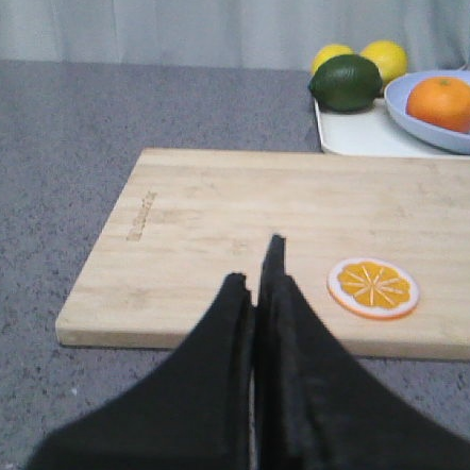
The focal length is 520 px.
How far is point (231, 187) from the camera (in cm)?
45.5
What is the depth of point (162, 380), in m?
0.071
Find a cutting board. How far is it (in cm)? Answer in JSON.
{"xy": [196, 216], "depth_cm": 41.4}
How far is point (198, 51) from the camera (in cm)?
79.9
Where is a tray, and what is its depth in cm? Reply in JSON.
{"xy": [364, 134], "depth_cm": 59.9}
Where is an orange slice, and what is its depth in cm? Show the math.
Pixel: (371, 286)
Endpoints: (328, 288), (418, 288)
Span in pixels = 418 - 328 = 90 px
Actual span ≈ 5.9 cm
Depth = focal length · actual span / span in pixels = 520 · 5.9 / 90 = 34.1 cm
